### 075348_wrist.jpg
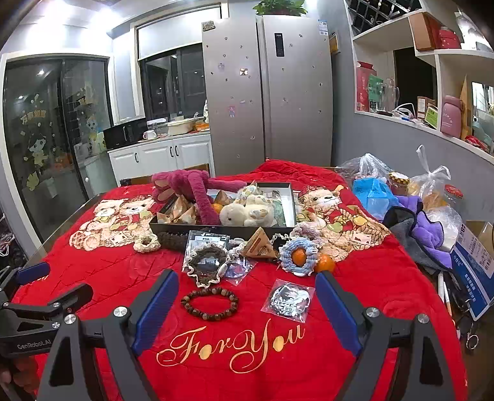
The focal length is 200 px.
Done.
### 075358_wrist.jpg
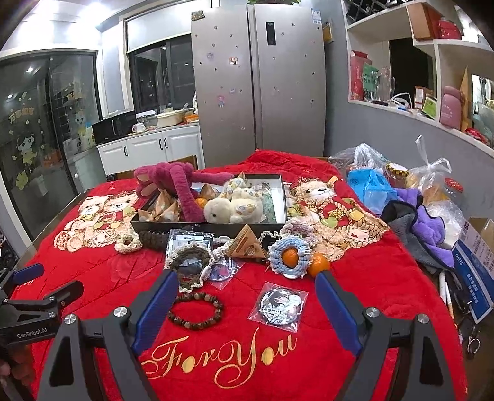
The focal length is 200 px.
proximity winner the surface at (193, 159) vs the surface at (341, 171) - the surface at (341, 171)
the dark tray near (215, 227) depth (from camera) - 0.3 metres
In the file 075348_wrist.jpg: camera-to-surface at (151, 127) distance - 2.0 metres
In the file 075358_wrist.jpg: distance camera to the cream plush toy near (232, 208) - 0.3 metres
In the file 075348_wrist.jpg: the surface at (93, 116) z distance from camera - 1.6 metres
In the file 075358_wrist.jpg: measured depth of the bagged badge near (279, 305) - 0.2 metres
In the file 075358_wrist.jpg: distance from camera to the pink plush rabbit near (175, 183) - 0.4 metres
